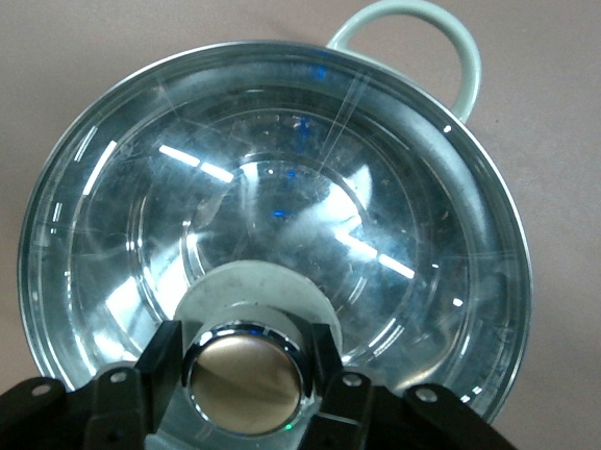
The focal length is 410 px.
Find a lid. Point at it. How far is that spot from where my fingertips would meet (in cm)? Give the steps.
Where the fingertips would meet: pixel (245, 357), depth: about 16.4 cm
Lid: pixel (296, 157), depth: about 24.4 cm
Forward = object depth - fingertip depth = 24.4 - 16.4 = 8.0 cm
Right of the fingertips: about 2.6 cm
Down from the fingertips: about -9.0 cm
Total distance = sqrt(forward^2 + right^2 + down^2) = sqrt(8.0^2 + 2.6^2 + (-9.0)^2) = 12.3 cm
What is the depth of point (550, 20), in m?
0.275
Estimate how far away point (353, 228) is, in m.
0.254
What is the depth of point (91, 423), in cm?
8.9
